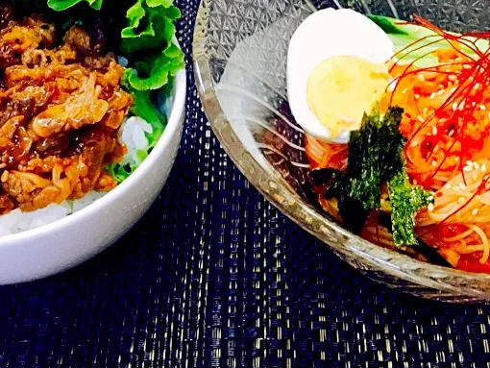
Q: How far does the egg white at <326, 46> lie from the point of view of this shot?
[A] 9.0 in
[B] 26.3 in
[C] 15.4 in
A: C
Q: How far away does the egg yolk at <345, 91> sit from the point where this was shot?
[A] 5.3 in
[B] 24.8 in
[C] 8.9 in
[D] 14.9 in
A: D
Q: How wide is the egg white at <326, 46>, for grasping purposes?
[A] 1.2 in
[B] 1.8 in
[C] 2.7 in
A: B
Q: I'd like to know the width of the egg yolk at <345, 91>.
[A] 0.4 in
[B] 0.5 in
[C] 0.8 in
[D] 1.2 in
A: D
Q: Quick check: width of the boiled egg half at <336, 72>?
[A] 1.5 in
[B] 1.0 in
A: A
